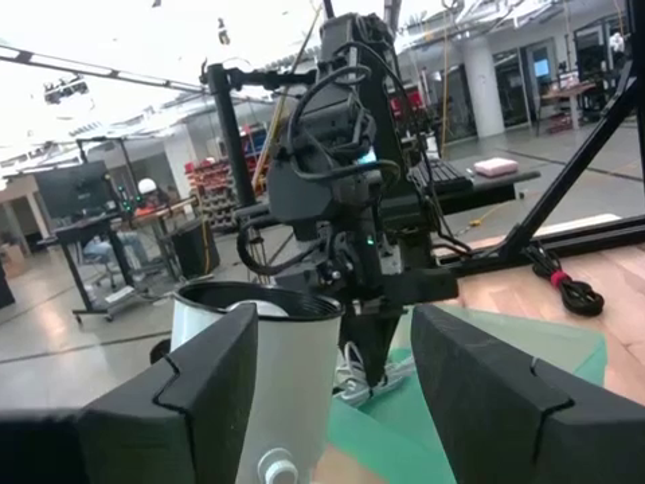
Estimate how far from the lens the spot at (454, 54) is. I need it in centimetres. about 448 cm
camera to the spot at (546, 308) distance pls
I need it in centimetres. about 56 cm
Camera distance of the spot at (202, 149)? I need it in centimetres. about 476 cm
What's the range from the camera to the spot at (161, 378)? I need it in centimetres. about 7 cm
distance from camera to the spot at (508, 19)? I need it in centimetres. about 445 cm
